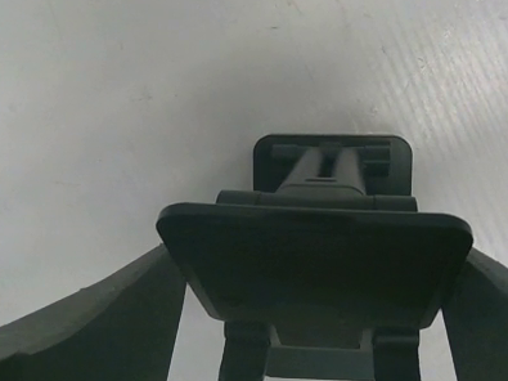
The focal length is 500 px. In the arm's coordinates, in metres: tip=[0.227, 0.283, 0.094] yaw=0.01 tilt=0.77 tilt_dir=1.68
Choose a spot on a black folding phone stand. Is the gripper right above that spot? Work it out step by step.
Black folding phone stand: pixel (322, 268)
Where the gripper would land: (309, 250)
Gap right in the image ~ 0.006 m
Gap up in the image ~ 0.003 m
Image right, in the arm's axes = (cos(yaw), sin(yaw)) = (cos(0.01), sin(0.01)) = (1.000, 0.010)
Image up, in the arm's axes = (-sin(yaw), cos(yaw)) = (-0.010, 1.000)
Move = gap right * image right + gap up * image up = 0.006 * (1.000, 0.010) + 0.003 * (-0.010, 1.000) = (0.006, 0.003) m
New position = tip + move = (0.227, 0.283) + (0.006, 0.003) = (0.233, 0.286) m
Length of the move = sqrt(0.006**2 + 0.003**2) = 0.007 m
Lined up (within 0.02 m)? 0.007 < 0.02, so yes
